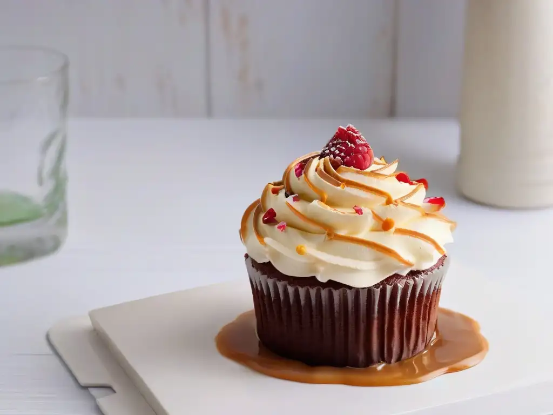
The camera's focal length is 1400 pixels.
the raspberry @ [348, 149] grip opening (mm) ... 17
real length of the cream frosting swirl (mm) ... 72
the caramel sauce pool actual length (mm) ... 91
